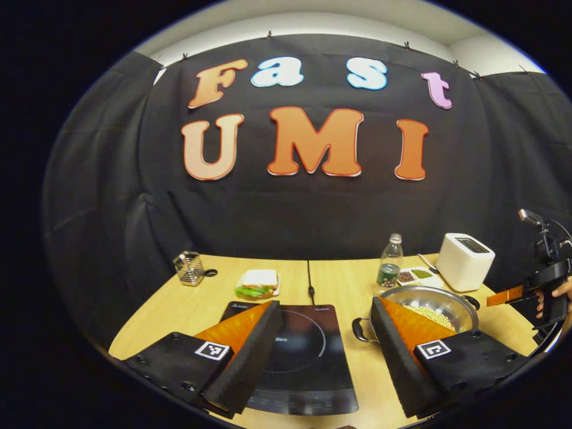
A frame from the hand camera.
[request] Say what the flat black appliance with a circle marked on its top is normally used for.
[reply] It is normally used to heat pots and pans for cooking.
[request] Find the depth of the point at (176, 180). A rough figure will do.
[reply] approximately 78 centimeters
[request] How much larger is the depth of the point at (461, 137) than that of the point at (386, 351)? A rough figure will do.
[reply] approximately 42 centimeters
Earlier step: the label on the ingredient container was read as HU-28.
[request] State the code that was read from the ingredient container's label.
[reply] HU-28
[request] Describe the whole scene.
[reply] A light wooden table stands in front of a black curtain decorated with big colourful letters. On the table are a black cooktop, a sandwich, a bottle, a metal pan of yellowish food and a white appliance. Gripper jaws with orange parts reach in from the bottom, and another gripper is held by a hand at the right.
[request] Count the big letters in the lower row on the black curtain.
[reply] Three letters
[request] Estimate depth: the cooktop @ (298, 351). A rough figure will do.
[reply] approximately 27 centimeters
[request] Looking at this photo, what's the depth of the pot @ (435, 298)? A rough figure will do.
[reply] approximately 33 centimeters
